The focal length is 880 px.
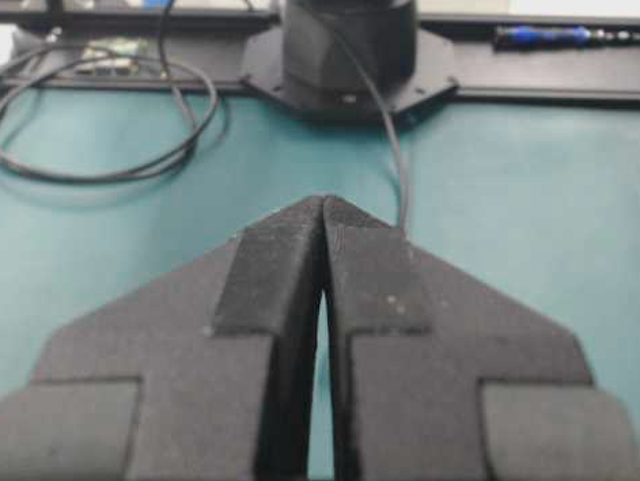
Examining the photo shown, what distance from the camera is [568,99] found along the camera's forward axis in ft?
2.564

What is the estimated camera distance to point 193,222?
2.075 ft

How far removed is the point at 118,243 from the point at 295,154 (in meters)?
0.179

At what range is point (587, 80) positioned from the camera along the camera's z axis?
791mm

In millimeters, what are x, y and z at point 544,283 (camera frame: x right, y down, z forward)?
(148, 28, 581)

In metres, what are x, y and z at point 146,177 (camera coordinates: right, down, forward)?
(-0.132, -0.048, 0.671)

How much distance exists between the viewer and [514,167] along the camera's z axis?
2.298ft

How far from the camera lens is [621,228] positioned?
0.640 meters

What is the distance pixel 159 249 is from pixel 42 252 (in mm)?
77

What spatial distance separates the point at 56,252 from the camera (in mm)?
594

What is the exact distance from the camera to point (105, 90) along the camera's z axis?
0.787 meters

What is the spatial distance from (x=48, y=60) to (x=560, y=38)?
0.488 m

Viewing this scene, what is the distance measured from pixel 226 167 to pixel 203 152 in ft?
0.091

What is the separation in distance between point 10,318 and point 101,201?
13.3 centimetres

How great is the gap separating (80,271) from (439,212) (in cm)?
25.4

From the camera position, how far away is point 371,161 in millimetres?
717

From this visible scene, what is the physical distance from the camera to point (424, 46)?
809 millimetres

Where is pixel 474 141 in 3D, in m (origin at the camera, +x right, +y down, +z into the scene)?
(0.129, -0.082, 0.731)
